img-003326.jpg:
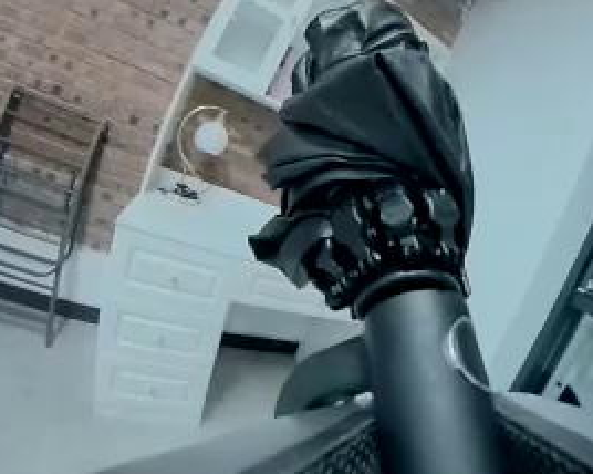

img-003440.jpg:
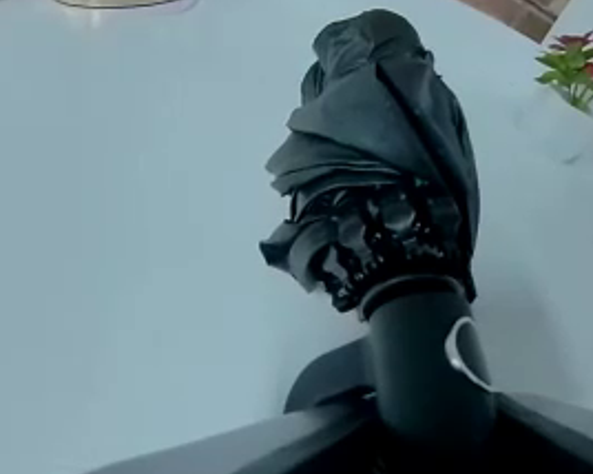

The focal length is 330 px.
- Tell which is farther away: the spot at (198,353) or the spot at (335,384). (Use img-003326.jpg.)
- The farther one is the spot at (198,353).
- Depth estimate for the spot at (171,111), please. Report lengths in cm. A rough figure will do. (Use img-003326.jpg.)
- The depth is 129 centimetres.
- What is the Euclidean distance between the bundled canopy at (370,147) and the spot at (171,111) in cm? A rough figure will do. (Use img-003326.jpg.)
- My estimate is 136 centimetres.
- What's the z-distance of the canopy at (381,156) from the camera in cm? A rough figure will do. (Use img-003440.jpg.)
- The camera is 10 centimetres from the canopy at (381,156).
